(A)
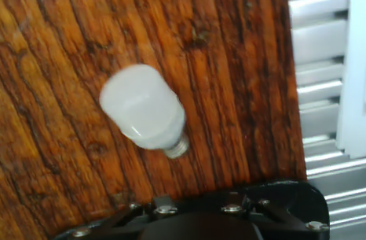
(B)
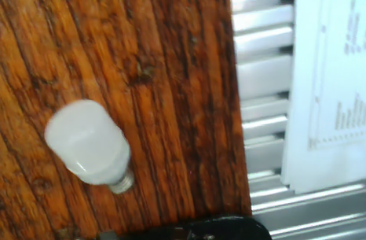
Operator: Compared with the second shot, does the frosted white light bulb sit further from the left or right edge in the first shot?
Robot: left
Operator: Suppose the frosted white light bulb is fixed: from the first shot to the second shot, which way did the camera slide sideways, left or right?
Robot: right
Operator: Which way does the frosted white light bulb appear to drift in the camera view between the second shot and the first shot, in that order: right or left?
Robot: right
